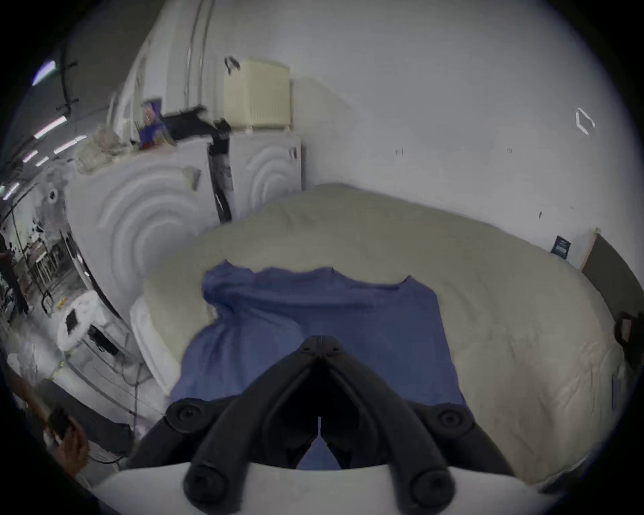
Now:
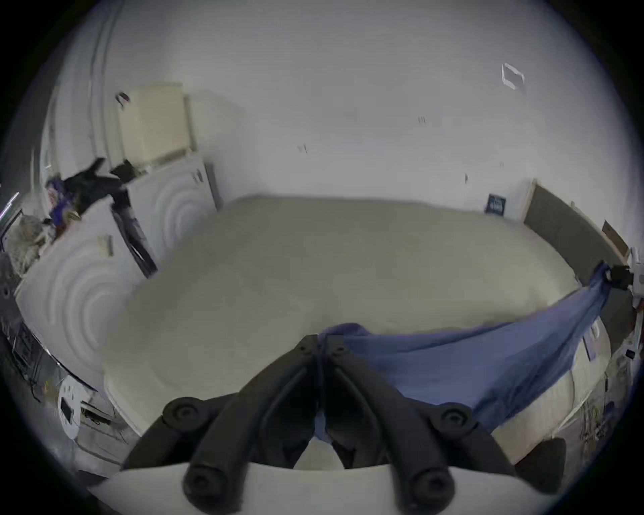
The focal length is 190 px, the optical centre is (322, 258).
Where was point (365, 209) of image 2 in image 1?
[450, 221]
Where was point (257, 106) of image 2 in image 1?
[361, 102]
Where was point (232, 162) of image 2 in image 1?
[326, 149]
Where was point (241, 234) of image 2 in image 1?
[335, 210]
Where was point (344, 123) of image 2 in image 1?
[441, 136]
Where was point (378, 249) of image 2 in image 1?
[467, 254]
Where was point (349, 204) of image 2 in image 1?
[435, 213]
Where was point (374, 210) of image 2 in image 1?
[458, 223]
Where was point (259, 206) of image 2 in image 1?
[349, 194]
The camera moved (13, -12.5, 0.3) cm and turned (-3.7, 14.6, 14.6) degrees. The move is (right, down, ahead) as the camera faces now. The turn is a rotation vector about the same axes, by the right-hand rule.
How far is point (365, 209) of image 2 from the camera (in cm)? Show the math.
Same point in image 1: (450, 221)
Lens distortion: too large to triangulate
Depth by eye ≈ 88.3 cm
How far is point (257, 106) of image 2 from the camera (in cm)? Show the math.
Same point in image 1: (361, 102)
Lens distortion: too large to triangulate
Depth by eye ≈ 79.0 cm
